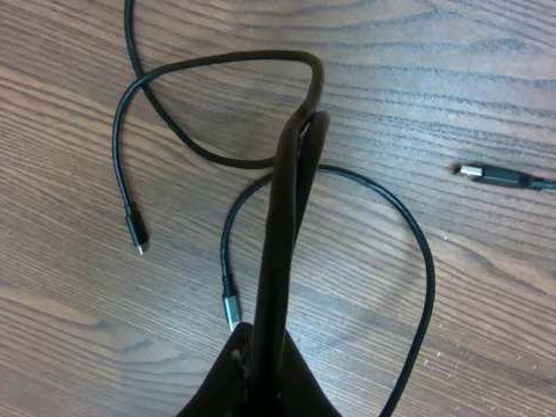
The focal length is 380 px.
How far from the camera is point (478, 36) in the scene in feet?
0.73

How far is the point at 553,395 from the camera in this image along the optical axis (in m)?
0.27

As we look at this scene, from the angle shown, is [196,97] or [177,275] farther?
[177,275]

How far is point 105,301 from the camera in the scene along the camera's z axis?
0.941ft

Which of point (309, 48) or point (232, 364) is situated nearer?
point (232, 364)

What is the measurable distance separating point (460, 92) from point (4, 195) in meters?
0.32

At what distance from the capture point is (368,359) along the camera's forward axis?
0.912 feet

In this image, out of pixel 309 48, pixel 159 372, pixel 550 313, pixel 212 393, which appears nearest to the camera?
pixel 212 393

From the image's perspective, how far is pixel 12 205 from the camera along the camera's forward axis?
10.80 inches

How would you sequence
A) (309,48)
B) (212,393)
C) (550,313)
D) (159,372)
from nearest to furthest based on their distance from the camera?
(212,393) < (309,48) < (550,313) < (159,372)

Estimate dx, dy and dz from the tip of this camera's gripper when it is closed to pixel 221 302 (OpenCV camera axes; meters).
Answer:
(-0.038, 0.036, 0.183)

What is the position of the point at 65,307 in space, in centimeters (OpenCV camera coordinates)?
(-16.9, 7.9, 29.2)

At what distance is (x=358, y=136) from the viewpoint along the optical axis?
0.789ft

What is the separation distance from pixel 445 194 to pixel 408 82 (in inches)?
2.92

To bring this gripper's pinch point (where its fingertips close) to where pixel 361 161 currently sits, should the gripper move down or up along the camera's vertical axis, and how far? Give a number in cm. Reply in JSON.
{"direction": "up", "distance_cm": 6.4}

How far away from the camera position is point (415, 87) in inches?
9.09

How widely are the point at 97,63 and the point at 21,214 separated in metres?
0.13

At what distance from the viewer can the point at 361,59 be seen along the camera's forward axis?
9.05 inches

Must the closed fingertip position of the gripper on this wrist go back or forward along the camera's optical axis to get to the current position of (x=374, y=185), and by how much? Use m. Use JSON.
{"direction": "forward", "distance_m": 0.150}

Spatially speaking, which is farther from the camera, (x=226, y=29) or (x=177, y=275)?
(x=177, y=275)

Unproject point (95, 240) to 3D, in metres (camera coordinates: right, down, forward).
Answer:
(-0.136, 0.024, 0.275)

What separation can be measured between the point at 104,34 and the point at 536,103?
271mm

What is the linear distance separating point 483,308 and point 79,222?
294 millimetres

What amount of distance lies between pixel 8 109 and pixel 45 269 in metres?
0.12

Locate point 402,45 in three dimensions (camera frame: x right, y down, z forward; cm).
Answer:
(7.4, -9.7, 22.6)

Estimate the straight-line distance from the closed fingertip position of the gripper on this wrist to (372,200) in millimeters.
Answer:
173

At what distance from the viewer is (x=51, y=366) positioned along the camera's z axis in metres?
0.31
